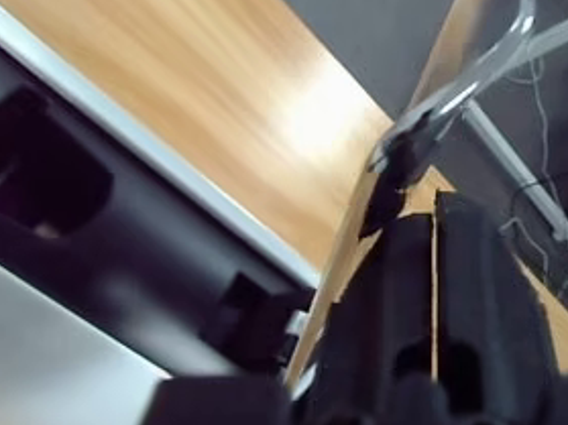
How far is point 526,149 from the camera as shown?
218.7 centimetres

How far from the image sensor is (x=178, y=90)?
0.469 meters

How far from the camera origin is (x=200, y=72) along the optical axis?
0.485 m

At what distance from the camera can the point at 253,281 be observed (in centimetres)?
20.6

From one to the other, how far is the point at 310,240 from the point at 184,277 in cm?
31.2

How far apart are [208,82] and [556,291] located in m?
1.855

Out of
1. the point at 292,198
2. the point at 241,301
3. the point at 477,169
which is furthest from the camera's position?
the point at 477,169

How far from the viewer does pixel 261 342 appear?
20.1 cm

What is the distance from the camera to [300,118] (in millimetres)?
531

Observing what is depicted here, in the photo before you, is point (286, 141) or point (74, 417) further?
point (286, 141)

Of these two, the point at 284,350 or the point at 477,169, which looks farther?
the point at 477,169

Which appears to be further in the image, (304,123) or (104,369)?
(304,123)

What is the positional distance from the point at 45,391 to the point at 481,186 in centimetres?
186.3

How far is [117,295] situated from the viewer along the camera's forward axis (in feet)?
0.602

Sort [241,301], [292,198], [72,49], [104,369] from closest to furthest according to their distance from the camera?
[104,369], [241,301], [72,49], [292,198]

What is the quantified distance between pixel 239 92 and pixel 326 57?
0.110 metres

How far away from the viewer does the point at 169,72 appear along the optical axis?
47.0 cm

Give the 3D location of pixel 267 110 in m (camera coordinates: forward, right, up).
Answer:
(0.513, -0.012, 0.083)

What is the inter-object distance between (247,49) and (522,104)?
78.70 inches

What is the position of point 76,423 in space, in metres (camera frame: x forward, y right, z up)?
(0.188, -0.058, -0.061)

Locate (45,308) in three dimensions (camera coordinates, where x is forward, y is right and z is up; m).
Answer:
(0.180, -0.063, -0.026)

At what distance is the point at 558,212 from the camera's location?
205.4cm

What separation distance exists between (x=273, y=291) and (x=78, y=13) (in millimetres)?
311
